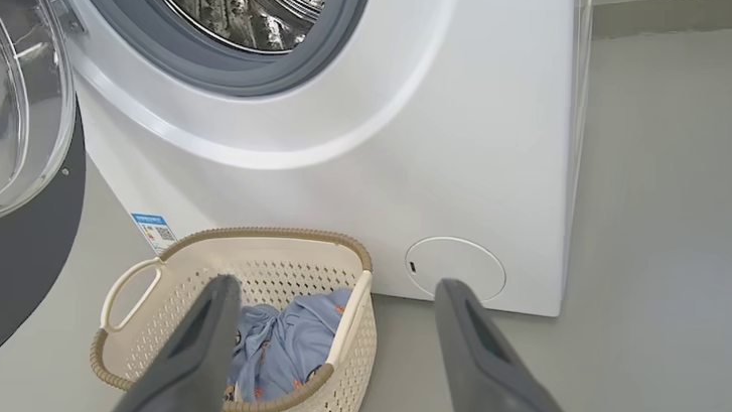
farther item, the point at (x=601, y=53) vs the point at (x=721, y=95) ... The point at (x=601, y=53)
the point at (x=382, y=101) camera distance ... 17.4 in
spatial distance the point at (x=626, y=202) to the point at (x=381, y=177) ... 14.1 in
viewer distance to the point at (x=381, y=177) ... 19.0 in
viewer distance to the point at (x=64, y=385) ... 25.3 in
the point at (x=382, y=101) → the point at (x=64, y=385) length ... 22.6 in
measured depth of the point at (x=708, y=69) ... 33.4 in
camera-to-point at (x=626, y=202) distance ... 25.8 in
